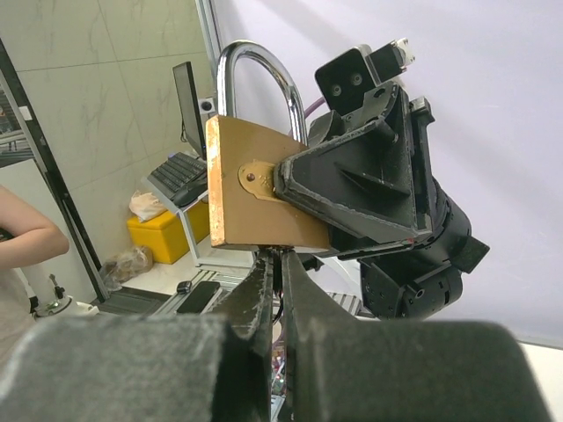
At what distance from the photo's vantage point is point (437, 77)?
0.661 m

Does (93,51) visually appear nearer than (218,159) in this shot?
No

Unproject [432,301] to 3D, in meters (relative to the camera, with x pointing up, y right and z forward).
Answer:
(-0.075, 0.127, 0.290)

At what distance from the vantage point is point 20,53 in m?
2.069

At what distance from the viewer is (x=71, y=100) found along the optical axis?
2.351m

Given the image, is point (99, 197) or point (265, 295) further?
point (99, 197)

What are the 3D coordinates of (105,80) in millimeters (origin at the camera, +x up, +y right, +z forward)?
(1006, -1344, 2565)

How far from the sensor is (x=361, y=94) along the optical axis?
0.253 meters

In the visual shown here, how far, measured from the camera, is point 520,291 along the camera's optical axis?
782 millimetres

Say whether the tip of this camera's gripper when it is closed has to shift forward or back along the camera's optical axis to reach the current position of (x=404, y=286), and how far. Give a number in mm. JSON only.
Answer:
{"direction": "forward", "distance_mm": 130}

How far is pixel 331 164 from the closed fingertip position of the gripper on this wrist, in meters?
0.049

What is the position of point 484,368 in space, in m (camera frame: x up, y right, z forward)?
(-0.014, 0.019, 0.031)

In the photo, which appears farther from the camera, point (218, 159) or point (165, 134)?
point (165, 134)

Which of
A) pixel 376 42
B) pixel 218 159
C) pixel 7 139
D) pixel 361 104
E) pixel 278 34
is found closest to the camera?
pixel 218 159

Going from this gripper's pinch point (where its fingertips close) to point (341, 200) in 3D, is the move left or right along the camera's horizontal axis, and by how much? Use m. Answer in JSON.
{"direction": "right", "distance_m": 0.028}

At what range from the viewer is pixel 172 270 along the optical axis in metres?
2.741

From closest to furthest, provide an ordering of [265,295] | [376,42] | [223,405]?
[223,405] → [265,295] → [376,42]

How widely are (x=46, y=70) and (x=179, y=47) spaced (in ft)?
4.341

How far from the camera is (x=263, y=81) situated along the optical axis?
0.808 metres

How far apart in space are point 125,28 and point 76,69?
59.9cm

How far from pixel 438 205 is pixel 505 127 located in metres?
0.556

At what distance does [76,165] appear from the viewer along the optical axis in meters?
2.422

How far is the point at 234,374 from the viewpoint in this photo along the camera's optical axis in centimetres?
4.1

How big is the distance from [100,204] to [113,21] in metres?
1.406

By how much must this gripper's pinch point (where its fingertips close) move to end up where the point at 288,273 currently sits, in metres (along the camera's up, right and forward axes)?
(-0.001, 0.003, -0.041)

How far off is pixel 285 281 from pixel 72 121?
277.8 cm

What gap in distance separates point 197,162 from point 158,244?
193.0 cm
